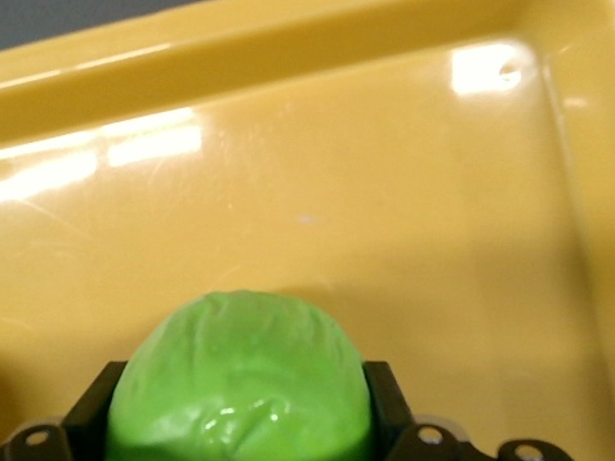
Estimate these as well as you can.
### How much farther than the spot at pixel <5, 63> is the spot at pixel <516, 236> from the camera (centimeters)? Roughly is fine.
3 cm

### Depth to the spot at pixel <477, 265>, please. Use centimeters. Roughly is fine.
19 cm

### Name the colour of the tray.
Yellow

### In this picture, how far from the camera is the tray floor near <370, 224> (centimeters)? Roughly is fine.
19 cm

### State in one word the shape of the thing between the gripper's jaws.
Round

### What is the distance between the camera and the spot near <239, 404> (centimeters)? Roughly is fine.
11 cm

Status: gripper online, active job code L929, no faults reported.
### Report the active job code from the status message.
L929

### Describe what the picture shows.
A shiny, wrinkled green object sits between the black jaws of a gripper above a glossy yellow tray.

